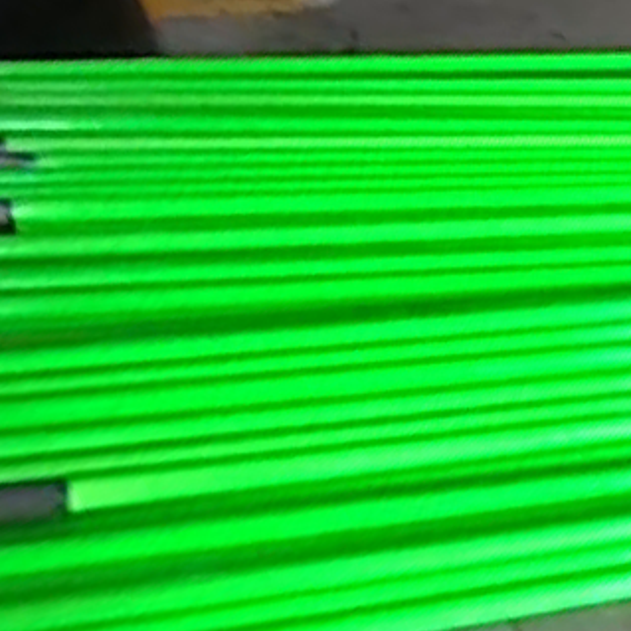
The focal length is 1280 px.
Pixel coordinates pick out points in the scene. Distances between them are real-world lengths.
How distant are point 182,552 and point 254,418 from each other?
5.0 centimetres

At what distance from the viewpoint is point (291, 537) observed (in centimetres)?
33.7

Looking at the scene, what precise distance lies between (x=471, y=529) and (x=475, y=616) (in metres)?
0.024

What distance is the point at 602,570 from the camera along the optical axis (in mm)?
347

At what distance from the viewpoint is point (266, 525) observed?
1.112ft

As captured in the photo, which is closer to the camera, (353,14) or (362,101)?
(362,101)

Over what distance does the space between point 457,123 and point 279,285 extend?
116mm

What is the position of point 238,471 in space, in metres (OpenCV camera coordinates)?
(-0.021, 0.042, 0.352)

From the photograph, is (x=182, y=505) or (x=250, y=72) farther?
(x=250, y=72)

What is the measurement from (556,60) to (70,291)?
0.248 metres

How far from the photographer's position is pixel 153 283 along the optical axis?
0.402 metres

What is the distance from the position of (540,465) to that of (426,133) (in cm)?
15.6

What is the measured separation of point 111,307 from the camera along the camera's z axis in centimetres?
39.2

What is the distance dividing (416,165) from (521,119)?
0.185ft

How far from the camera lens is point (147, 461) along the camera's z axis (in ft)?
1.144

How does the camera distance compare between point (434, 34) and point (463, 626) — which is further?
point (434, 34)

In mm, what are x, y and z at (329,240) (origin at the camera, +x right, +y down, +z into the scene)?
(5, -25, 426)

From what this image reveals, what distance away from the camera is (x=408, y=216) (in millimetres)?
441

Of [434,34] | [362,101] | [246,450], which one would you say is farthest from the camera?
[434,34]

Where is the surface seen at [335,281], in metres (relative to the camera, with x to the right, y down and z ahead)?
(0.006, -0.011, 0.410)

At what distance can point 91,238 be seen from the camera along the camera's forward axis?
41.5 centimetres

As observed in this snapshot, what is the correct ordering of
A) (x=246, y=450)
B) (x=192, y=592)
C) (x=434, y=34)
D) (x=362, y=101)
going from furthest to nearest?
(x=434, y=34), (x=362, y=101), (x=246, y=450), (x=192, y=592)

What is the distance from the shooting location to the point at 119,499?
340 millimetres
